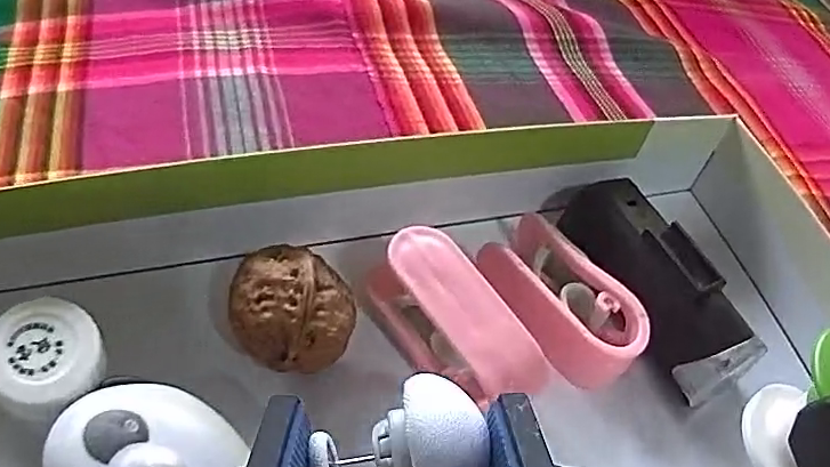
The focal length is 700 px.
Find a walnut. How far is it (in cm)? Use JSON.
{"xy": [292, 307], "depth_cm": 14.5}
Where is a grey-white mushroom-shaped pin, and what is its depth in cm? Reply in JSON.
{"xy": [435, 450], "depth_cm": 10.9}
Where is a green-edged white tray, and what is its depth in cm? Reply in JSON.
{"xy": [281, 161], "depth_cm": 15.7}
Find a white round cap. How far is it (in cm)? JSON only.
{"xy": [40, 356], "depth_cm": 12.9}
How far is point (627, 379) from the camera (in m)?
0.17
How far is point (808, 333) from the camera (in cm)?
18.6
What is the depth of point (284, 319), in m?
0.14
